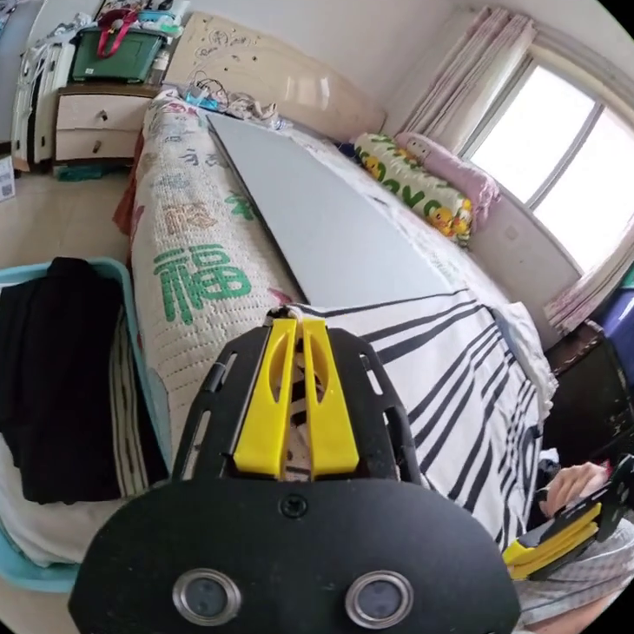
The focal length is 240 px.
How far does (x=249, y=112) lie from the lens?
1.509 metres

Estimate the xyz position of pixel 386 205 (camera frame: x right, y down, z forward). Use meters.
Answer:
(0.405, -0.637, 1.297)

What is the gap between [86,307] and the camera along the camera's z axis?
0.414m

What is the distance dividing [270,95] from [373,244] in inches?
96.31

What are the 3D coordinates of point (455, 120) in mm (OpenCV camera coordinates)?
(1653, -2251, 2019)

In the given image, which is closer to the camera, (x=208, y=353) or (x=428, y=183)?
(x=208, y=353)

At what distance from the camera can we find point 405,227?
44.12 inches

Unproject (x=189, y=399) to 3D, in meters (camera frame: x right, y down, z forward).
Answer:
(-0.135, 0.089, 0.231)

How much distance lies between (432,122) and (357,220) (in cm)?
284.9

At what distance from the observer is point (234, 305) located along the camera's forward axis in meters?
0.314

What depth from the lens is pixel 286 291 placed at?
0.387 meters

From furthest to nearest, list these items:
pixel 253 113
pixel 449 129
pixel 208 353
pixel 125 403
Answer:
pixel 449 129 → pixel 253 113 → pixel 125 403 → pixel 208 353

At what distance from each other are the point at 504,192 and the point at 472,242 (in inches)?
27.07

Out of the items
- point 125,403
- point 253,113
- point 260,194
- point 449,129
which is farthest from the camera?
point 449,129

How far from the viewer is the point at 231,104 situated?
4.501 feet

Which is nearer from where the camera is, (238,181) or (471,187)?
(238,181)

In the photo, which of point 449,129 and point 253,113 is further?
point 449,129

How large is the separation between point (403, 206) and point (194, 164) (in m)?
1.567

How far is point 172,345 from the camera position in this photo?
0.260m

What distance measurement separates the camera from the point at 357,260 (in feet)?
1.794

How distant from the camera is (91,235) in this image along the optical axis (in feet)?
3.117

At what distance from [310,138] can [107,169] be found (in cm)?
183.5

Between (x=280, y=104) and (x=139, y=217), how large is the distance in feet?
8.406
